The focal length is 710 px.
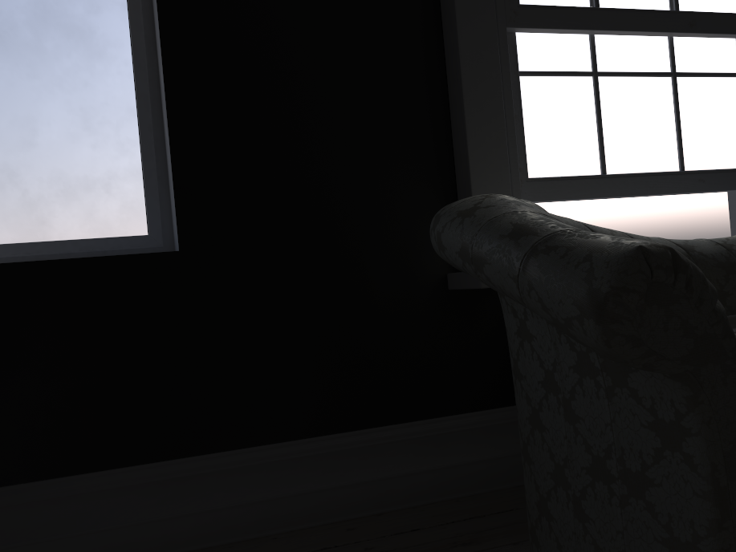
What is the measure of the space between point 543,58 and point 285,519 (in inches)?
85.8

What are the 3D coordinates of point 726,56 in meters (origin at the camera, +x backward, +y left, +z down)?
(-3.38, -1.71, -1.05)

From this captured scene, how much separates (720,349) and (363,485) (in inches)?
69.2

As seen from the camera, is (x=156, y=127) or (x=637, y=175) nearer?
(x=156, y=127)

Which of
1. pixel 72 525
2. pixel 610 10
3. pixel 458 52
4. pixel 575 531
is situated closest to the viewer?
pixel 575 531

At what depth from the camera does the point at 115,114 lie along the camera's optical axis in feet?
9.48

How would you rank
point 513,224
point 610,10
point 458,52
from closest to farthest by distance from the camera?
point 513,224 < point 458,52 < point 610,10

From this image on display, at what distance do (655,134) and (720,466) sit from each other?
2286 mm

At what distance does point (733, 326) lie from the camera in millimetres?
2333

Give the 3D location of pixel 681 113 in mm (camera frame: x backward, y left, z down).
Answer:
(-3286, -1451, -753)

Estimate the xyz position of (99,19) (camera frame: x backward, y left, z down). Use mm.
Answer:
(-2884, 1081, -1031)

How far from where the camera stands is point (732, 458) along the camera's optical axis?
129cm

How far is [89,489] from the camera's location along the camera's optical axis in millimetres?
2483

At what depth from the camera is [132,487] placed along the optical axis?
8.28ft

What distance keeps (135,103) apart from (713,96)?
262 centimetres

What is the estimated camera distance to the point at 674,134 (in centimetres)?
327

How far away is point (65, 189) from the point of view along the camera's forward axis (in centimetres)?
283

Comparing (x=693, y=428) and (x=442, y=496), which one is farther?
(x=442, y=496)

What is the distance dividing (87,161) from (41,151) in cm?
17

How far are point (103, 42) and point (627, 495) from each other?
2.55m

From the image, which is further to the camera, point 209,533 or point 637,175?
point 637,175

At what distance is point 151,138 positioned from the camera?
2.89 m

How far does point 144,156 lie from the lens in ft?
9.44
